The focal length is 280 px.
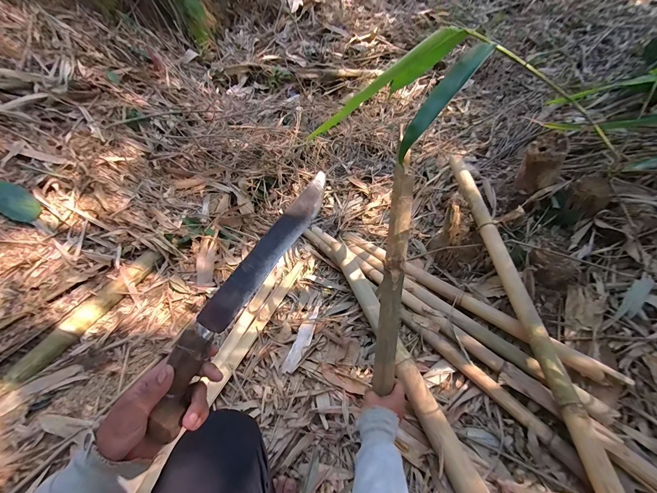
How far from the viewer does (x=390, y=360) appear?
585 mm

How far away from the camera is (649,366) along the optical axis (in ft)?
2.293

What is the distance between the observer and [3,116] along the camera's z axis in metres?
1.138

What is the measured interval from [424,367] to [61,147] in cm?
159.5

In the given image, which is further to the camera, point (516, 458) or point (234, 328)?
point (234, 328)

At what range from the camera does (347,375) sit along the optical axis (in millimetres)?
835

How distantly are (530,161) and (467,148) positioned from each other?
0.745 meters

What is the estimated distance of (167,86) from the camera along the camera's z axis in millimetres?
1645

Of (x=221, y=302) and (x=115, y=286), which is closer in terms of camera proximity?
(x=221, y=302)

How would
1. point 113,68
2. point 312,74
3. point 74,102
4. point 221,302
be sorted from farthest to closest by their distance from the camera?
1. point 312,74
2. point 113,68
3. point 74,102
4. point 221,302

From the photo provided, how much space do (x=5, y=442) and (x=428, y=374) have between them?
109.8cm

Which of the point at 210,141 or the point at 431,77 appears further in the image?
the point at 431,77

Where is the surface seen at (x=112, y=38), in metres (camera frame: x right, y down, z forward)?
(-1.242, -1.197, 1.626)

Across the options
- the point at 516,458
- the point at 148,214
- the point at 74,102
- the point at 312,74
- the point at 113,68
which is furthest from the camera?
the point at 312,74

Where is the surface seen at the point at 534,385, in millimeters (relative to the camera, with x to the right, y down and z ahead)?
(527, 356, 722)

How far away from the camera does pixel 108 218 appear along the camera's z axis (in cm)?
109.8

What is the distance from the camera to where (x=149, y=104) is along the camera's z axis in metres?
1.456

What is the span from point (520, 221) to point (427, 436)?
0.828 meters

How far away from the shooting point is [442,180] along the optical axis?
1507 millimetres

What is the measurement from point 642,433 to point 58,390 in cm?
150.7

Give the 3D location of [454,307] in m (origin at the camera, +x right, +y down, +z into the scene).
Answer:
(0.423, 0.203, 0.949)

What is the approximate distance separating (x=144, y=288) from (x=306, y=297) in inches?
23.63

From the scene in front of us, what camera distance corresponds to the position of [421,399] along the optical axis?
2.346 feet
